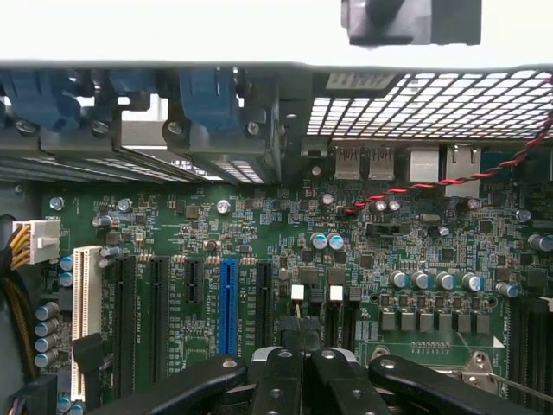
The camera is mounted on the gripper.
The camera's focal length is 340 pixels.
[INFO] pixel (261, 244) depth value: 198 mm
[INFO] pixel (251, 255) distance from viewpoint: 198 mm
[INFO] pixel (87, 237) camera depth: 201 mm
